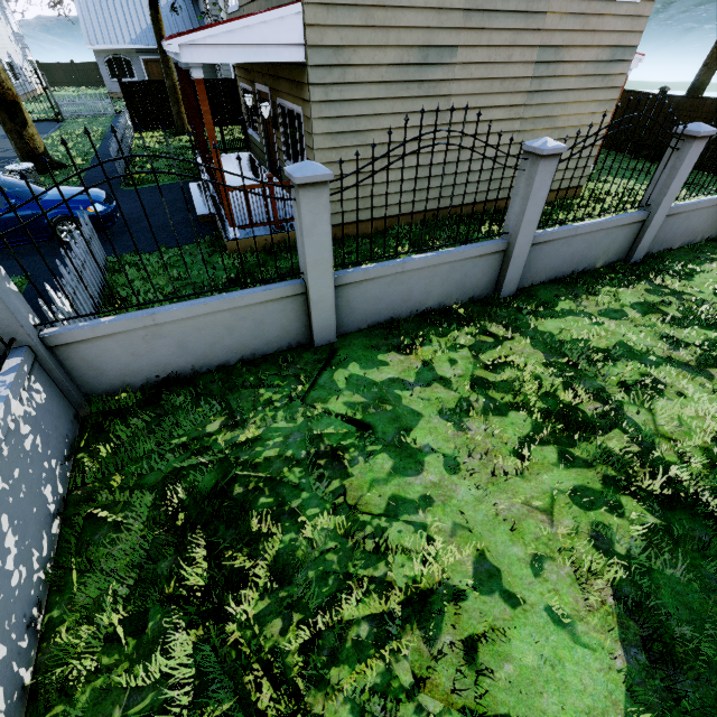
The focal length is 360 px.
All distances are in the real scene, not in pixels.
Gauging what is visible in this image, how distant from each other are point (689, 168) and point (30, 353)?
33.0 ft

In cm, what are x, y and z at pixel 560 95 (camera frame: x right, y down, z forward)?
(468, -608, 830)

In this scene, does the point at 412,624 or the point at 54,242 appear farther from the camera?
the point at 54,242

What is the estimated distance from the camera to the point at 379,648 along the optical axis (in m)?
2.66

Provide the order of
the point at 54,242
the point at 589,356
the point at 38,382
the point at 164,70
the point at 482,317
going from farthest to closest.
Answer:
1. the point at 164,70
2. the point at 54,242
3. the point at 482,317
4. the point at 589,356
5. the point at 38,382

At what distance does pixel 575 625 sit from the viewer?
2.74 m

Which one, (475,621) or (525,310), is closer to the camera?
(475,621)

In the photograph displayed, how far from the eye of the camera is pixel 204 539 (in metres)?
3.28

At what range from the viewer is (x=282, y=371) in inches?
194

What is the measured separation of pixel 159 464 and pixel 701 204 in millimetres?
10553

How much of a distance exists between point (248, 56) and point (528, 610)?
8027mm

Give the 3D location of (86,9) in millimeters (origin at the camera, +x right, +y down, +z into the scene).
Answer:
(-20982, -26952, 27688)

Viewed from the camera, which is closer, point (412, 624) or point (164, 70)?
point (412, 624)

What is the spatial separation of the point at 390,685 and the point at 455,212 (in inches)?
362

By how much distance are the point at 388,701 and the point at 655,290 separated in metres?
7.52

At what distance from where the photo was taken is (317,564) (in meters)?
3.10

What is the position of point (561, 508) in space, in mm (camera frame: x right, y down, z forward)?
(1945, 1431, 3430)

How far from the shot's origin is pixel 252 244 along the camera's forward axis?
742cm

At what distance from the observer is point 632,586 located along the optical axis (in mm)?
2846

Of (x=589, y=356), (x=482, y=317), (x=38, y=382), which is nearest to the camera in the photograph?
(x=38, y=382)

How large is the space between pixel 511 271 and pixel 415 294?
1780 millimetres

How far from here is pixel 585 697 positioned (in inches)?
95.8

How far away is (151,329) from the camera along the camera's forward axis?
4270 mm
